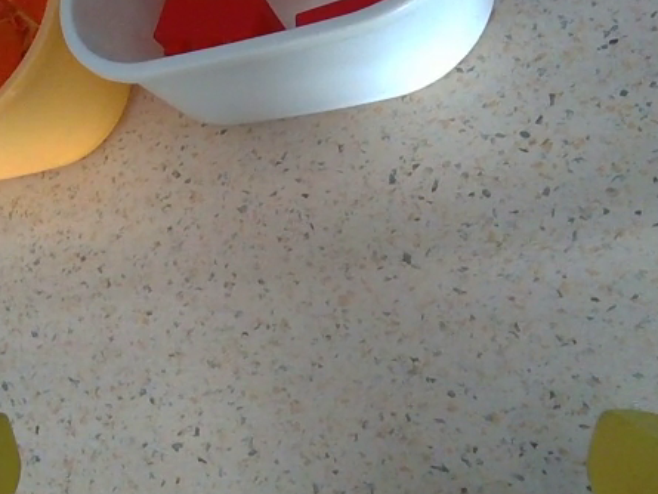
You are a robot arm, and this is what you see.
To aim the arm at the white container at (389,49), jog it 2.8 cm right and 4.2 cm up.
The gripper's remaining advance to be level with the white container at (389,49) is 11.6 cm.
